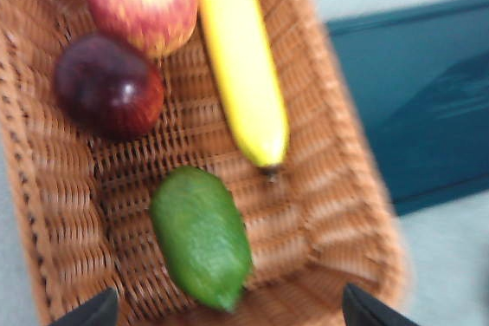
### Would a right-to-left scan of this photo reach the banana before the dark red-purple fruit at (108, 85)?
yes

### If the photo is rotated 180 degrees, on which side of the banana does the dark red-purple fruit at (108, 85) appear, left or right?
right

### Zoomed in at the bottom of this image and scrolling up, which of the red apple or the avocado comes into view first?
the avocado

### Which of the red apple or the banana has the larger y coordinate if y increases upward in the image?
the red apple

### Would pushing the red apple toward the gripper mean moving it leftward in the camera's view?
no

### Would someone who claims the wicker basket at (35, 211) lies left of the image centre be mistaken?
no

